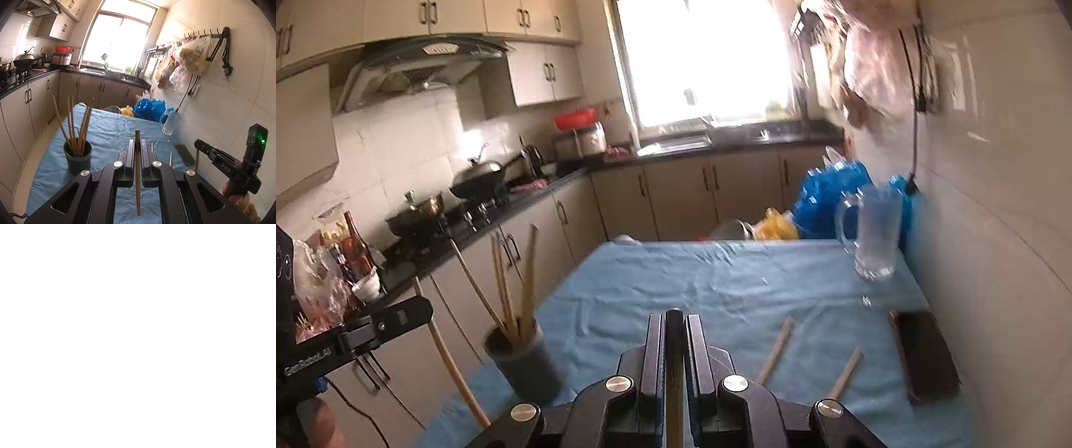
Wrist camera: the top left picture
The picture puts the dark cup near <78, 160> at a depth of 21.9 centimetres.
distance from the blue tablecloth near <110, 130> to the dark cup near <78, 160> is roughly 31.2 centimetres
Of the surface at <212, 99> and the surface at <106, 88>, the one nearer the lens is the surface at <212, 99>.
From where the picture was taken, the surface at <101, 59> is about 188.2 centimetres away.
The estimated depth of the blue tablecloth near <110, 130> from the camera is 53.0 centimetres.
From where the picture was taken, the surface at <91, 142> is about 40.7 centimetres away.
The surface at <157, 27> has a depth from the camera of 166.8 centimetres.
